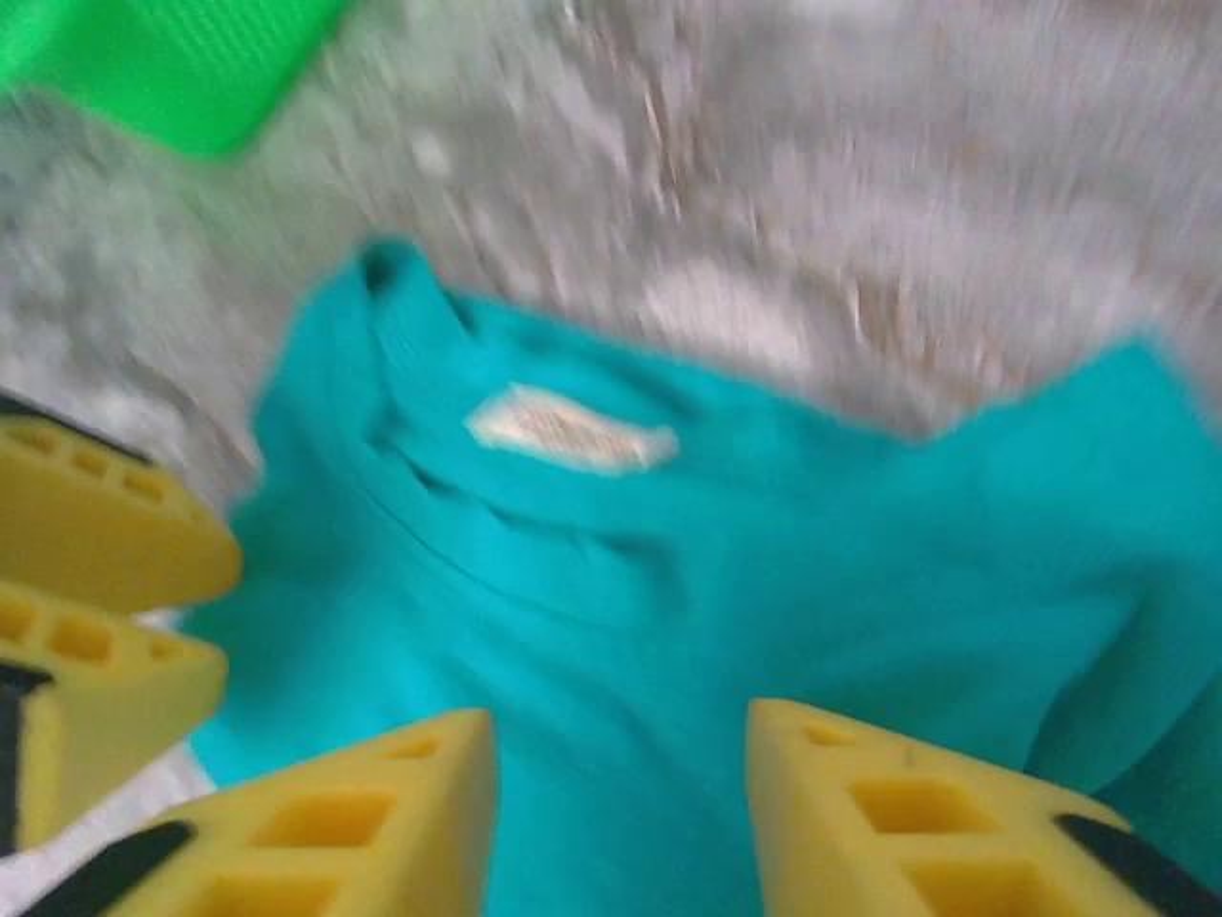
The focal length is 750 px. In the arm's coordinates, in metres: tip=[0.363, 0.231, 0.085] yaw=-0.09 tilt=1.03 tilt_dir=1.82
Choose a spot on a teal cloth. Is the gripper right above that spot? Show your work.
Teal cloth: at (995, 591)
Spot straight below the gripper: (783, 781)
Error right in the picture ~ 0.045 m
Error up in the picture ~ 0.023 m
Picture right, in the arm's axes = (cos(yaw), sin(yaw)) = (cos(-0.09), sin(-0.09)) = (0.996, -0.090)
Picture up, in the arm's axes = (-sin(yaw), cos(yaw)) = (0.090, 0.996)
Move = error right * picture right + error up * picture up = 0.045 * (0.996, -0.090) + 0.023 * (0.090, 0.996) = (0.047, 0.019) m
Target = tip + move = (0.363, 0.231) + (0.047, 0.019) = (0.410, 0.250) m
Distance to move = sqrt(0.047**2 + 0.019**2) = 0.051 m
Lined up (within 0.02 m)? 0.051 >= 0.02, so no
